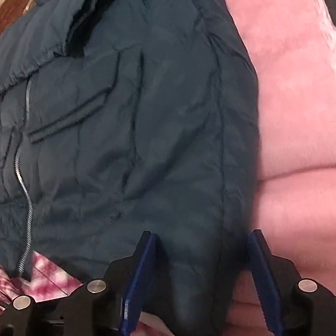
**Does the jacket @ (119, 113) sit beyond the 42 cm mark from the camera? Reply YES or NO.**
NO.

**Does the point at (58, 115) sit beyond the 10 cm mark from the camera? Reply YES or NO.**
YES.

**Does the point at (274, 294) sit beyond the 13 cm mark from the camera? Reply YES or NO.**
NO.

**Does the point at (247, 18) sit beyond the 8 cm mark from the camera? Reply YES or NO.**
YES.

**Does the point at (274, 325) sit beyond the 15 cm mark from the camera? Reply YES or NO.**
NO.

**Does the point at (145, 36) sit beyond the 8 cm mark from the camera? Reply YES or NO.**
YES.

